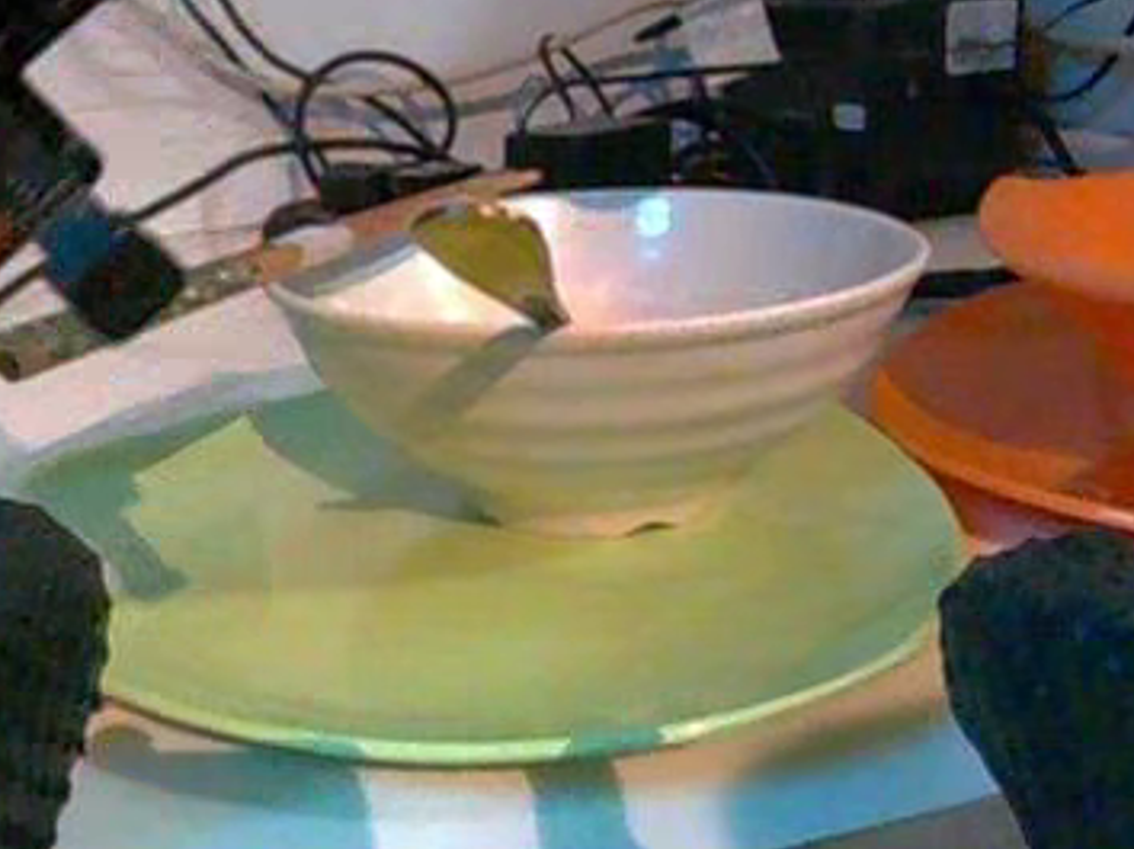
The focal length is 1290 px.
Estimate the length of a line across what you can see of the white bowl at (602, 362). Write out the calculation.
Real span ≈ 12.6 cm
Edges: (309, 362), (866, 362)
Apparent span = 866 - 309 = 557 px
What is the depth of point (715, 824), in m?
0.220
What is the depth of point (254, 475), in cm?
36.5
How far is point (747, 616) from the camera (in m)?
0.268
